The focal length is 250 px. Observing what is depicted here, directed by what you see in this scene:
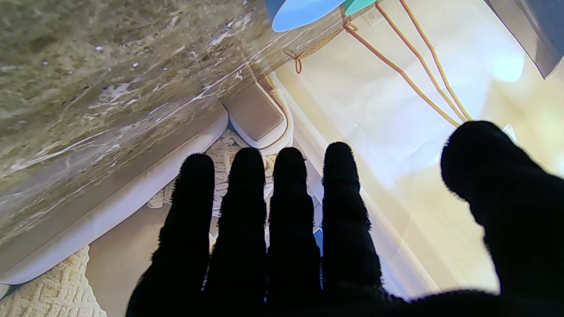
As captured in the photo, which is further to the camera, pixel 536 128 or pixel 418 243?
pixel 536 128

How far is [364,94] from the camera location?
0.558m

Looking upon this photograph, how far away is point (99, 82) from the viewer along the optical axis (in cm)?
16.1

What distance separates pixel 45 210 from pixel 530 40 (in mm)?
1207

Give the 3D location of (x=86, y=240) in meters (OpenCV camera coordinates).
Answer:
(-0.381, 0.159, 0.488)

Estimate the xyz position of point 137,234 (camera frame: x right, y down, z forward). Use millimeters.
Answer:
(-287, 151, 500)

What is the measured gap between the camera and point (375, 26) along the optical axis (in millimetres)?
588

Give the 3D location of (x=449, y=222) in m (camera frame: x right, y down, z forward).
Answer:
(0.357, 0.135, 0.542)

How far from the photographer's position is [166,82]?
22.6cm

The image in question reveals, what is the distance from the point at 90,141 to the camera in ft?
0.811

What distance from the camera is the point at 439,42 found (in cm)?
61.3

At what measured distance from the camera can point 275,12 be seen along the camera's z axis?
0.181 meters

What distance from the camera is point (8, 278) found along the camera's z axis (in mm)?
452

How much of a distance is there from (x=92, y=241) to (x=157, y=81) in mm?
449

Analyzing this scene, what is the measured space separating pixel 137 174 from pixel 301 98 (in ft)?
1.204

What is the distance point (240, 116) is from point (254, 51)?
0.222 meters

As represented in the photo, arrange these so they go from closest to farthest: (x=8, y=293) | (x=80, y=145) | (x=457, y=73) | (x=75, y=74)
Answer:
(x=75, y=74) → (x=80, y=145) → (x=8, y=293) → (x=457, y=73)

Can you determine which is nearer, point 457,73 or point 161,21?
point 161,21

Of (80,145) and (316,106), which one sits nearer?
(80,145)

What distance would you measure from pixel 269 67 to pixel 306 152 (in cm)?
18.4

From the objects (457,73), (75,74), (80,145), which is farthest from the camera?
(457,73)

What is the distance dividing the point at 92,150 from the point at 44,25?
212 mm

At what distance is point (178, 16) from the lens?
14.8 cm
